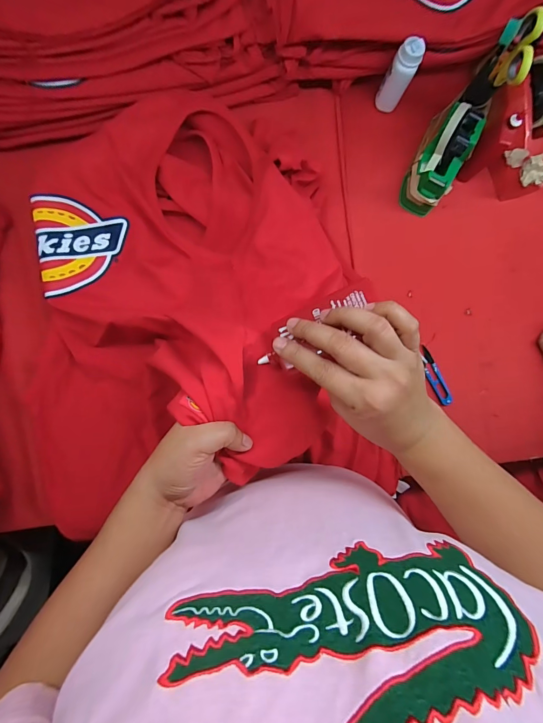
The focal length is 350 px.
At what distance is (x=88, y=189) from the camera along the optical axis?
1.558 ft

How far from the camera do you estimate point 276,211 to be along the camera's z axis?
488 millimetres

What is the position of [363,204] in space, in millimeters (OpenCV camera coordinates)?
(153, -264, 590)

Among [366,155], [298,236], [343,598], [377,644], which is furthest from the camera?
[366,155]

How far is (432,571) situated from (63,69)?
0.698m

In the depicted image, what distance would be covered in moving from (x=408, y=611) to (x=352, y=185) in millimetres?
586

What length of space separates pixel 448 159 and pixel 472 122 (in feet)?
0.184

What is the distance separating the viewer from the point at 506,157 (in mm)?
575

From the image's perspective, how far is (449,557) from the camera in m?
0.237

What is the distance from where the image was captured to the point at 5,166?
1.729 feet

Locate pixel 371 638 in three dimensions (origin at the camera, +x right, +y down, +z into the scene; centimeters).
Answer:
(5.4, 15.0, 19.1)

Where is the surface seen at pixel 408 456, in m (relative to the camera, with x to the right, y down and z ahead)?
(0.123, 0.086, 0.319)

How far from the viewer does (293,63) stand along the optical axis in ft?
1.715

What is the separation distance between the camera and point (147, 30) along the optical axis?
1.544 ft

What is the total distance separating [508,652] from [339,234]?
21.01 inches

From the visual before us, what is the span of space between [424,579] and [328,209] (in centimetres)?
52.4

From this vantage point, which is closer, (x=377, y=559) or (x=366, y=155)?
(x=377, y=559)

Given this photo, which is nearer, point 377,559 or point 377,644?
point 377,644

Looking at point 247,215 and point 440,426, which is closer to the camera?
point 440,426

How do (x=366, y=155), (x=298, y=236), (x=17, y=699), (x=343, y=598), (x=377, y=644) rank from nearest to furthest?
(x=377, y=644) < (x=343, y=598) < (x=17, y=699) < (x=298, y=236) < (x=366, y=155)

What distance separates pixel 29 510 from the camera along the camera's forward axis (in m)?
0.502

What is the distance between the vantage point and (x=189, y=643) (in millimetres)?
193

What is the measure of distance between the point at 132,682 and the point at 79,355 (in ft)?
1.334
